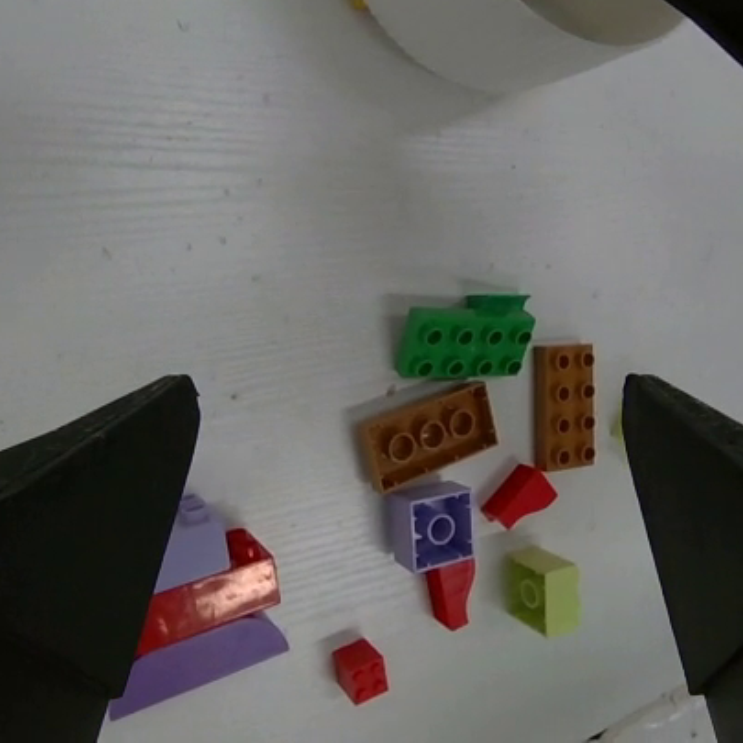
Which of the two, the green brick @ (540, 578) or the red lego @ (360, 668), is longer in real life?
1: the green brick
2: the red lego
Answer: 1
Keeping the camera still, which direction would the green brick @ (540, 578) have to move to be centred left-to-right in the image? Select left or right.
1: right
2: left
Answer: 2
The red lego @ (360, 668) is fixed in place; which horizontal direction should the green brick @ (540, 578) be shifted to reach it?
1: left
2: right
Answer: 1
